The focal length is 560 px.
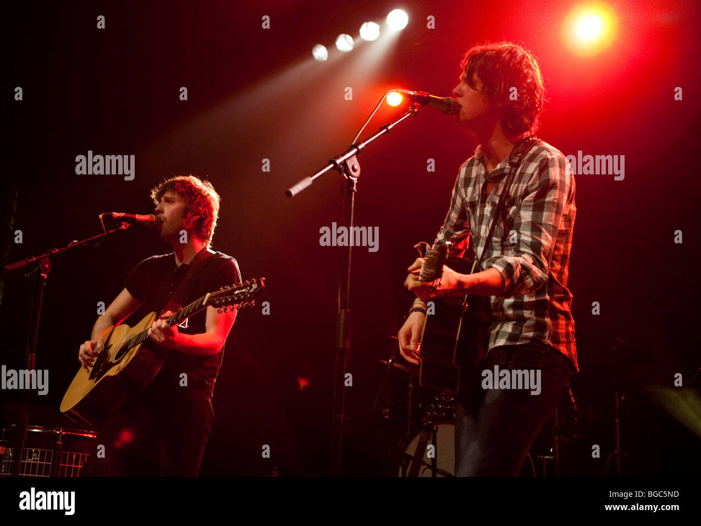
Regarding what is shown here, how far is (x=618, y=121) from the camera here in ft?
18.5

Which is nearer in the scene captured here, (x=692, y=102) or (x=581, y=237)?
(x=692, y=102)

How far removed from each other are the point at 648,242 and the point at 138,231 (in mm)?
5392

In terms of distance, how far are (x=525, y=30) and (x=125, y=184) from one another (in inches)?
165

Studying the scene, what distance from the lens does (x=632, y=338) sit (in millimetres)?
6215

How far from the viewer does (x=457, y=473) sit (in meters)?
2.15

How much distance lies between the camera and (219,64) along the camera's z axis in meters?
5.70

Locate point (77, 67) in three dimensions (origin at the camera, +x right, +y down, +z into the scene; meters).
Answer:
(-2.59, -1.86, 5.35)

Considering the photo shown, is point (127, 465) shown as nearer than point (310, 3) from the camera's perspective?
Yes

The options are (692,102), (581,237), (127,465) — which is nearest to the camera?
(127,465)

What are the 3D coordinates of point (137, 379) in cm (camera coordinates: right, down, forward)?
(-128, 70, 339)

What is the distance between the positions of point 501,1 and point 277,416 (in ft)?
15.4

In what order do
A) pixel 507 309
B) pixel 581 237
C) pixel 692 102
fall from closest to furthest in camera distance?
pixel 507 309 → pixel 692 102 → pixel 581 237

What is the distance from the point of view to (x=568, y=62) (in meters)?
5.35

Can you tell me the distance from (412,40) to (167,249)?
3264mm

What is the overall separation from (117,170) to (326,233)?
2233 mm

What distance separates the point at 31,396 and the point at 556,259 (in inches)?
200

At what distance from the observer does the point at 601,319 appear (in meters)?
6.36

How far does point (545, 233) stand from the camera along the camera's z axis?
214 centimetres

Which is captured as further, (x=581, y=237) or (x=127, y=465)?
(x=581, y=237)

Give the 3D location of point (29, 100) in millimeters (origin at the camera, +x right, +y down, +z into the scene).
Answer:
(-2972, -1499, 5211)

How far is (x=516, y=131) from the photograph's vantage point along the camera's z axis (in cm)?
256

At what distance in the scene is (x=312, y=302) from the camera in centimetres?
628
